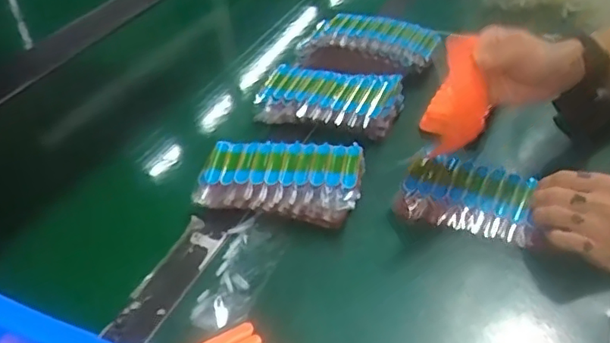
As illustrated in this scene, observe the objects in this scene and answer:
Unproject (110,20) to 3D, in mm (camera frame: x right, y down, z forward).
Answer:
(-431, -335, 1352)

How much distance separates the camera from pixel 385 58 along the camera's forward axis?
2.469ft

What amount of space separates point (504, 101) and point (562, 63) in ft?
0.258

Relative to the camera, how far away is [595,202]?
51.7cm

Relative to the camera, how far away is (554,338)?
478mm

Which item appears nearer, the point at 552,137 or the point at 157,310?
the point at 157,310

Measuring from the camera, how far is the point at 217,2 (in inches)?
78.51

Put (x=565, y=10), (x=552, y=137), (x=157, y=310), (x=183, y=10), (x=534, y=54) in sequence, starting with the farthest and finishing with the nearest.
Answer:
(x=183, y=10) → (x=565, y=10) → (x=552, y=137) → (x=534, y=54) → (x=157, y=310)

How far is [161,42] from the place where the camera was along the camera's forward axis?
78.06 inches

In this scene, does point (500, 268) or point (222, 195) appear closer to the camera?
point (500, 268)

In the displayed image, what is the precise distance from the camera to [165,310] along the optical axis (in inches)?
21.19

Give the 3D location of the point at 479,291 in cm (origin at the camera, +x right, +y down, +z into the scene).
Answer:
(15.8, 10.9, 55.0)

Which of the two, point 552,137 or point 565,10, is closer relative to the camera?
point 552,137

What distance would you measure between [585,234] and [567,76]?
183 mm

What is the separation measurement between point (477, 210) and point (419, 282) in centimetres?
8.9

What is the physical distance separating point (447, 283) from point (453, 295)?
0.012 m

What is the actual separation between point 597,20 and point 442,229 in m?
0.520

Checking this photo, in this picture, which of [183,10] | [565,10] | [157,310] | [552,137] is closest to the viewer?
[157,310]

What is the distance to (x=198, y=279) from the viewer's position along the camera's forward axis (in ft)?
1.832

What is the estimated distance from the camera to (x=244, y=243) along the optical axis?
1.942 ft

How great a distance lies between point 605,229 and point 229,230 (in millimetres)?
344

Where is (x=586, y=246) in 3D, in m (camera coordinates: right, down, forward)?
(0.238, 0.064, 0.512)

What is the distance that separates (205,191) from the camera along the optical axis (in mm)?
618
